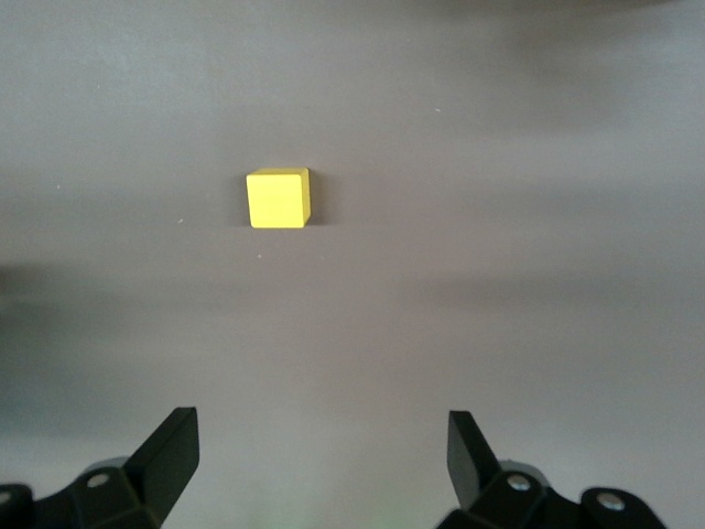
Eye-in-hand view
Weighing the block at (278, 198) against pixel (148, 248) for camera distance, the nearer is the block at (278, 198).
Between pixel (358, 316) and pixel (101, 473), the more distant from the lens is pixel (358, 316).
The distance from the camera to pixel (72, 25) comes out to 39 cm.
The range from the camera to pixel (492, 122) is 41 cm.
The distance from the camera to pixel (17, 255) is 47 cm.
